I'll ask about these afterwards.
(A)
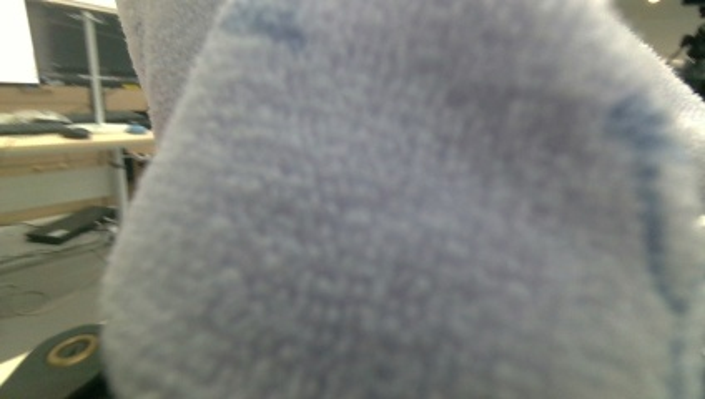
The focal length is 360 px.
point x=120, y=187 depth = 1.73 m
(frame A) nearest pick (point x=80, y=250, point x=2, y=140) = point x=2, y=140
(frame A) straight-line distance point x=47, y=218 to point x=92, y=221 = 0.27 m
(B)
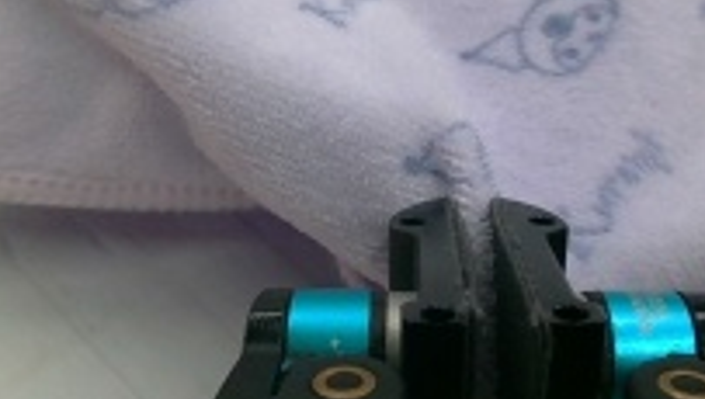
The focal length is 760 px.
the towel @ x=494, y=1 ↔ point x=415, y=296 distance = 0.09 m
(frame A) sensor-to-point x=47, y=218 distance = 2.00 m
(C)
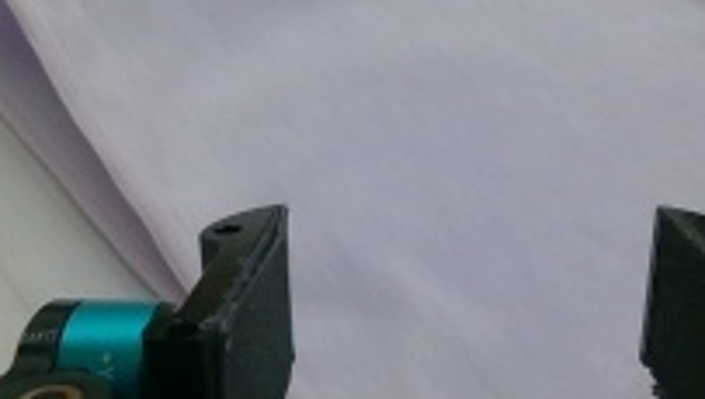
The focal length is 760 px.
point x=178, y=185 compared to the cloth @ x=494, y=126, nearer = point x=178, y=185
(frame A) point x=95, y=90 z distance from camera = 1.50 m
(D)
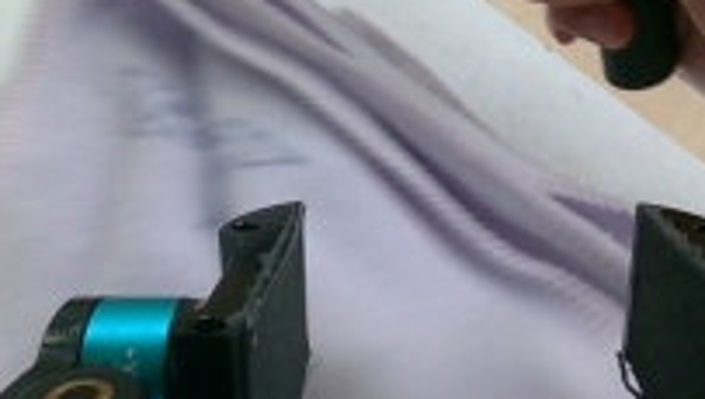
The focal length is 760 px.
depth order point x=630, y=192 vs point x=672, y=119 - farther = point x=672, y=119
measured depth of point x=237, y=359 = 0.07 m
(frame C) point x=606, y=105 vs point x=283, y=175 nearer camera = point x=283, y=175
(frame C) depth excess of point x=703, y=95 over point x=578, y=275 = 0.11 m
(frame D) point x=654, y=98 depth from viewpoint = 0.38 m
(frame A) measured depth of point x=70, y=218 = 1.99 m
